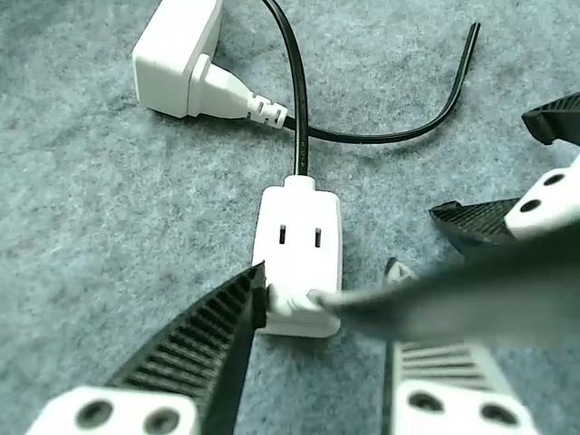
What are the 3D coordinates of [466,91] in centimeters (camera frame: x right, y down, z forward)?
(9.9, -7.0, 23.0)

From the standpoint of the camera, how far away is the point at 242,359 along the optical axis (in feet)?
0.35

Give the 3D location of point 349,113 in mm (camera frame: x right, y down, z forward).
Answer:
(32, -56, 221)

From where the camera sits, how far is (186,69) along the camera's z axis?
0.612 feet

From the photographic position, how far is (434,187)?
0.20 meters

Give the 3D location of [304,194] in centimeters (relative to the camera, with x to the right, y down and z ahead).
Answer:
(0.6, -0.9, 16.5)

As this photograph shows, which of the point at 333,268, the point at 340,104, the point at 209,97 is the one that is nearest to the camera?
the point at 333,268

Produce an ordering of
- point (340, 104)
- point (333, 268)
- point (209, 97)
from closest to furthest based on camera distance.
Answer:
point (333, 268)
point (209, 97)
point (340, 104)

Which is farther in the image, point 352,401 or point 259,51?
point 259,51

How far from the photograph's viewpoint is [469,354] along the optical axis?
0.295ft

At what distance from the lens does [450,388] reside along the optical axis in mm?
77

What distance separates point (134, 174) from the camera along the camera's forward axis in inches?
7.72

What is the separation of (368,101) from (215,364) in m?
0.18

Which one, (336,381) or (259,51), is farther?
(259,51)

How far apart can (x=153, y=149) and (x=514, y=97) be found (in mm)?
198

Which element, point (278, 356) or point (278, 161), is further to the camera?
point (278, 161)

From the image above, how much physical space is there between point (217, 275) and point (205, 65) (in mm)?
97

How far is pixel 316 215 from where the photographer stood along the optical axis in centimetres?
16.1

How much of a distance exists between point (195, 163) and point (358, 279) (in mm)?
96

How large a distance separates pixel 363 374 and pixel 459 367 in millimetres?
91

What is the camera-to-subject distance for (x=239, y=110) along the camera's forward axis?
0.20 metres

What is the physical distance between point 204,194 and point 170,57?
6.3 centimetres

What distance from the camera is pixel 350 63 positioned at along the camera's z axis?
0.764 feet
